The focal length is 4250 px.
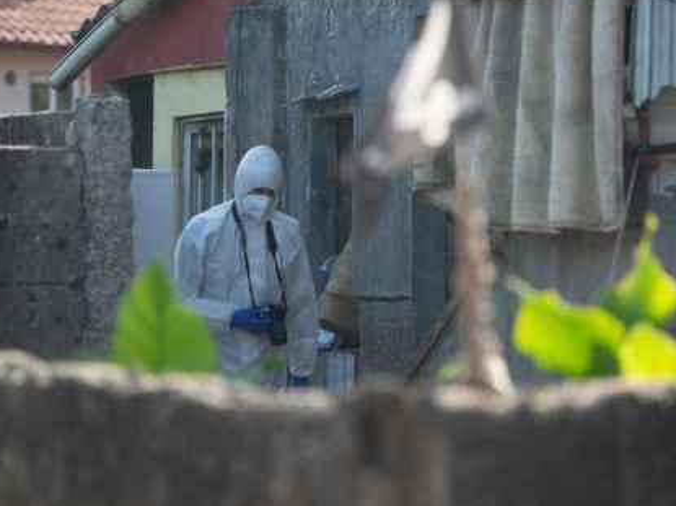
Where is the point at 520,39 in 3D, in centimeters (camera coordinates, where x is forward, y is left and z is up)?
(1649, -71, 83)

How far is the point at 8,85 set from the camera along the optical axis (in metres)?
52.9

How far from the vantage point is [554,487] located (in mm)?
6440

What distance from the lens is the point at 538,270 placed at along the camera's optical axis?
17.2m

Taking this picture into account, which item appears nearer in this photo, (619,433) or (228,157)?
(619,433)

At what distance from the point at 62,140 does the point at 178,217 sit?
13.4 metres

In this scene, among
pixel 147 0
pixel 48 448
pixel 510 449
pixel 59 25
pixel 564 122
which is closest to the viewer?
pixel 510 449

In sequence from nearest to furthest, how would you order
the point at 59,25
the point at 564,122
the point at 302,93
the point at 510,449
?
the point at 510,449 → the point at 564,122 → the point at 302,93 → the point at 59,25

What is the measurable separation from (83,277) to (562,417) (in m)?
11.3

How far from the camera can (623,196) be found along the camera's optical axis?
50.1ft

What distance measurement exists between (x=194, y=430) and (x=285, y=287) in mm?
11188

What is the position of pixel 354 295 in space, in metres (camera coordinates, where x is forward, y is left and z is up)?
(23.25, -0.09, -0.23)

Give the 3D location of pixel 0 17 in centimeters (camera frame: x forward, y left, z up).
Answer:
(5288, 420, 294)

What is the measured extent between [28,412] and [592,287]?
28.4 feet

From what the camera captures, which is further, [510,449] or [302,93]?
[302,93]

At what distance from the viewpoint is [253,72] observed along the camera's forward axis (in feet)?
85.2

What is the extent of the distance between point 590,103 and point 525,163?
2.33 feet

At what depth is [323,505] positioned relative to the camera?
252 inches

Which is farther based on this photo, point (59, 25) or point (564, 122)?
point (59, 25)

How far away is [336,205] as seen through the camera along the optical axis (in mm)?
25312

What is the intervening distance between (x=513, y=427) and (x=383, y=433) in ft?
0.79

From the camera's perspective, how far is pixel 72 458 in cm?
747

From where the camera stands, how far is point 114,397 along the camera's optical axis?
23.6 ft
